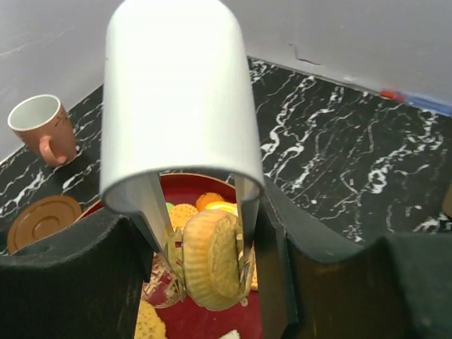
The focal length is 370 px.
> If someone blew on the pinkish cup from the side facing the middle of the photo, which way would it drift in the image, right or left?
left
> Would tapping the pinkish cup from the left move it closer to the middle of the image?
yes
